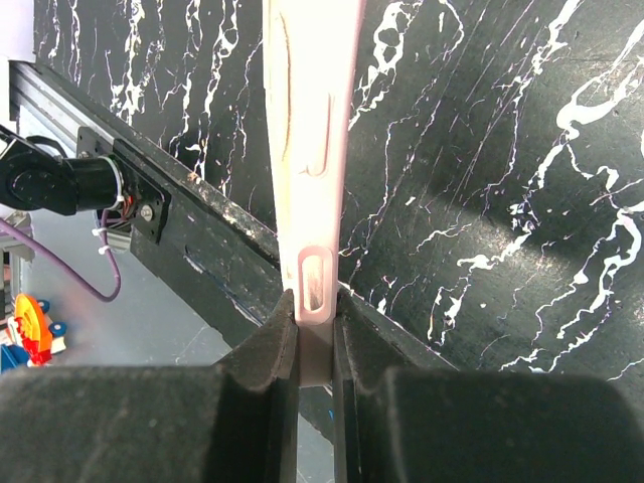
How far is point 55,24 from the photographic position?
0.51 m

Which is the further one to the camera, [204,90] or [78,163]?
[78,163]

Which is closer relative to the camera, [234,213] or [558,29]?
[558,29]

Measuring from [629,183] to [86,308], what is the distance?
0.70 metres

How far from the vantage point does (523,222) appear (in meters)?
0.24

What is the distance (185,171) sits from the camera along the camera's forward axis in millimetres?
421

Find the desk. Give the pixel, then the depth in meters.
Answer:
(484, 151), 0.245 meters

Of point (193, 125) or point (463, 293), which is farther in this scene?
point (193, 125)

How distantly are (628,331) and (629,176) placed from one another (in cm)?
8.7

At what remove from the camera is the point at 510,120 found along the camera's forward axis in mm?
233

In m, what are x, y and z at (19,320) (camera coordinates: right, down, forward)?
(-0.536, 0.133, 0.690)

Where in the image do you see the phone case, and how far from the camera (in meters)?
[308,151], 0.083 meters

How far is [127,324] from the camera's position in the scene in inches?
22.09

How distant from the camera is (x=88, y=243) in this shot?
583 millimetres

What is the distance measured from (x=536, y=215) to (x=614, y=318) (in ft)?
0.23

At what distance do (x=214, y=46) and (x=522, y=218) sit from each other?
301 millimetres

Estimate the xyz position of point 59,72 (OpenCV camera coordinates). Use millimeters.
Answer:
(-358, -235, 531)

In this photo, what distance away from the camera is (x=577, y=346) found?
0.24m

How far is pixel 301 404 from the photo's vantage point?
1.261ft
